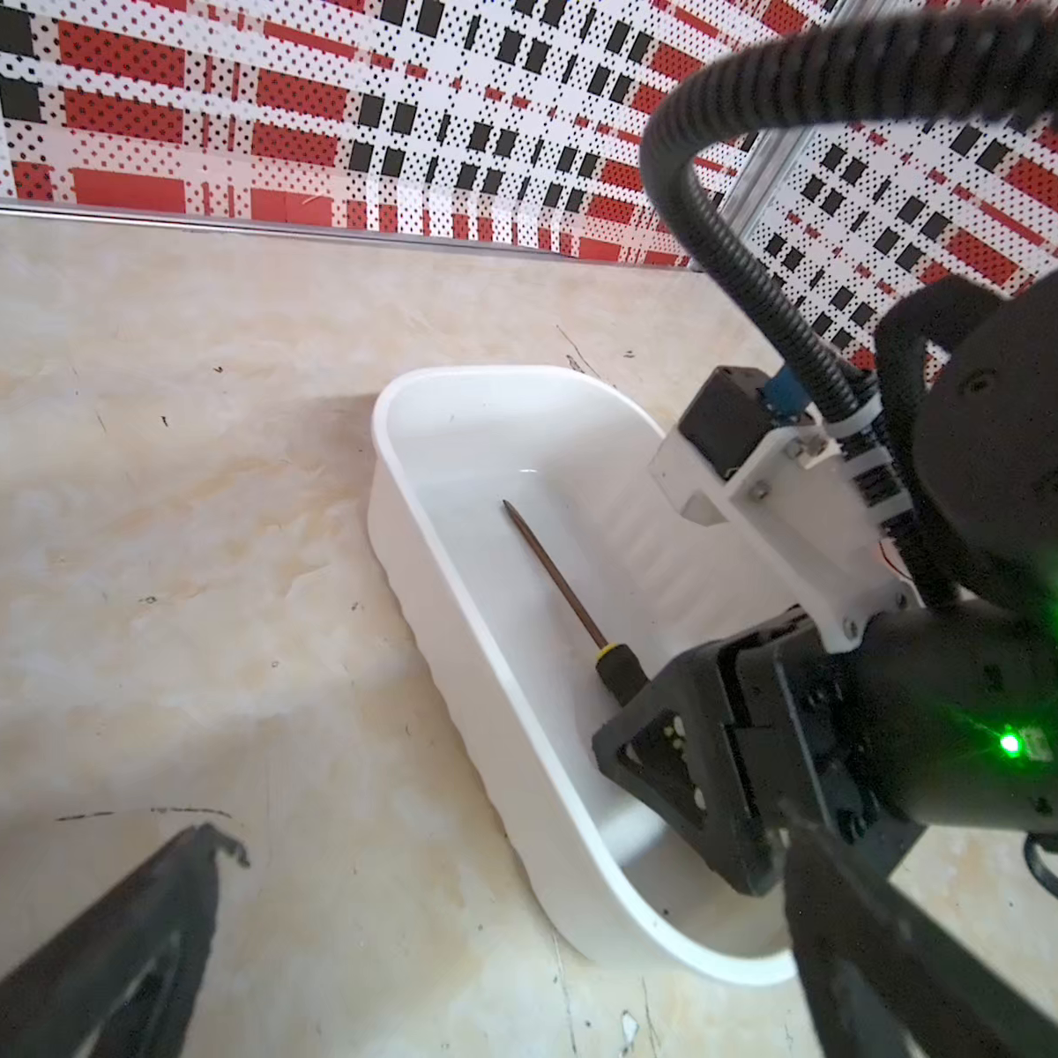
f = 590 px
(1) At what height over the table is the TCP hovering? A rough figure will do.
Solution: 12 cm.
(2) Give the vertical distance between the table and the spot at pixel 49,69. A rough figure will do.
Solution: 7 cm.
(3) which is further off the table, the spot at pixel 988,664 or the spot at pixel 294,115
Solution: The spot at pixel 988,664.
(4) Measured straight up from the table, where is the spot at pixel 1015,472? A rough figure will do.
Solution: 19 cm.
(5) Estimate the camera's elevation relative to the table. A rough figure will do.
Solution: 22 cm.
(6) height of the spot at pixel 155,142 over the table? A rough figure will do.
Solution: 4 cm.
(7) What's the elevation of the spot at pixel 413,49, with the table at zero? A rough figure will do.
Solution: 13 cm.
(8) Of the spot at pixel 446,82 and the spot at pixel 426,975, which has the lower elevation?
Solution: The spot at pixel 426,975.
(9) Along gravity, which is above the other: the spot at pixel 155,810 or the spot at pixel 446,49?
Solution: The spot at pixel 446,49.
